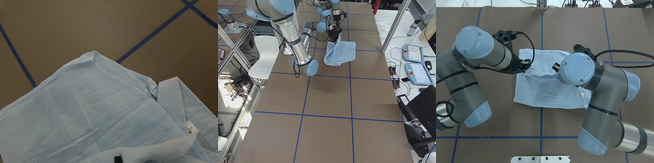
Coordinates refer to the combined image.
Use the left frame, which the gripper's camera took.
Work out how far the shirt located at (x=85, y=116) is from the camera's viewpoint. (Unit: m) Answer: The shirt located at (x=85, y=116) sits about 0.324 m away.
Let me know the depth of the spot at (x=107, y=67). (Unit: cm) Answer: I'd say 34.2 cm.
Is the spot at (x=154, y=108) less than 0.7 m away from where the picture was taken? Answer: yes
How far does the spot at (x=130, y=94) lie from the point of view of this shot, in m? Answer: Maybe 0.320 m.
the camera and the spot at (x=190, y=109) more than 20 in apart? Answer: no
